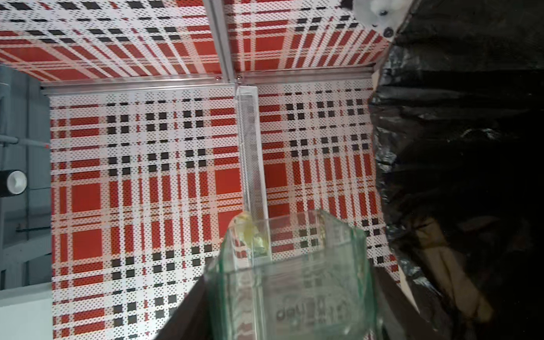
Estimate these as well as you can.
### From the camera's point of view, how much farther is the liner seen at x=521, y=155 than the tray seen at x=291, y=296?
0.146 metres

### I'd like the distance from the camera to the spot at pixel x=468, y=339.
0.172 metres

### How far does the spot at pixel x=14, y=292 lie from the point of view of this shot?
0.802 metres

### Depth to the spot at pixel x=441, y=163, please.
0.235 metres

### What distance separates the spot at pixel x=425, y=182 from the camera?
0.236 metres

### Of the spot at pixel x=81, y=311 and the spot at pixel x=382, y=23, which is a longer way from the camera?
the spot at pixel x=81, y=311

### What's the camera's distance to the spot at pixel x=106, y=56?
0.627 metres

